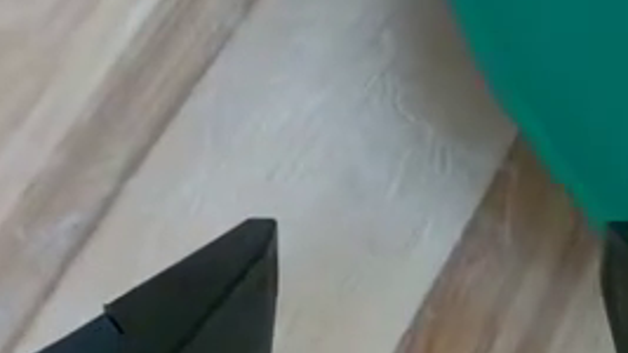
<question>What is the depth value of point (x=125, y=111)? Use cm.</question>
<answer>Approx. 17.8 cm</answer>
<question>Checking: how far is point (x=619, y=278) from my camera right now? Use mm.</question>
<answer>Approx. 97 mm</answer>
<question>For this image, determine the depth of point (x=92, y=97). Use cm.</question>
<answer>Approx. 17.8 cm</answer>
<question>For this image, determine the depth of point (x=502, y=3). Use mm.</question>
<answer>Approx. 163 mm</answer>
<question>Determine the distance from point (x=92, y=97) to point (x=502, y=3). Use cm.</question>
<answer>Approx. 9.5 cm</answer>
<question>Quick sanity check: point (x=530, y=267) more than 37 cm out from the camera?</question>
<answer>No</answer>
